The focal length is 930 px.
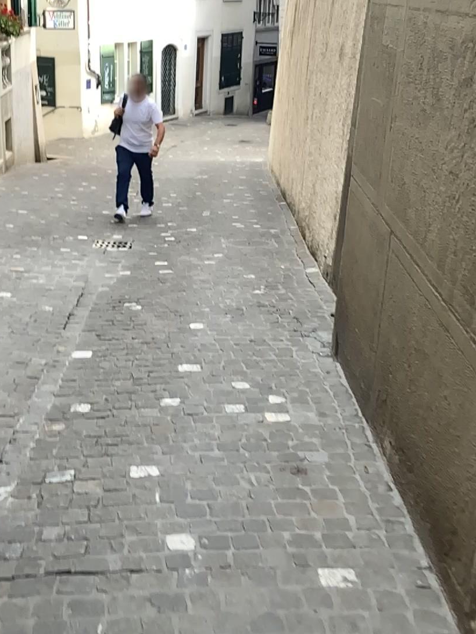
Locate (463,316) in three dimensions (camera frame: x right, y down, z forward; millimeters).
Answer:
(634, -3, 2656)

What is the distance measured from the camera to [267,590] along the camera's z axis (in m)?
2.68

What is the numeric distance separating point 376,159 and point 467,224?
1.60 metres

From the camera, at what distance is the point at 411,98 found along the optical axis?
11.2 feet

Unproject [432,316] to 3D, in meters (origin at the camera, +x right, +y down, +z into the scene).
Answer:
(0.62, 0.00, 3.01)

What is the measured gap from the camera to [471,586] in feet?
7.95

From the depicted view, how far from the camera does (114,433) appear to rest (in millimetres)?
3778

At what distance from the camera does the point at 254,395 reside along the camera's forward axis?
170 inches

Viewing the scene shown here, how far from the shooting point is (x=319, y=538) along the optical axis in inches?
118

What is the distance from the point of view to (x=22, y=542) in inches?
114

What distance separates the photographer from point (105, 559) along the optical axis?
280cm

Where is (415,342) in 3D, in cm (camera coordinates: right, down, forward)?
(61, 9, 323)

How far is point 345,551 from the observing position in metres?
2.91
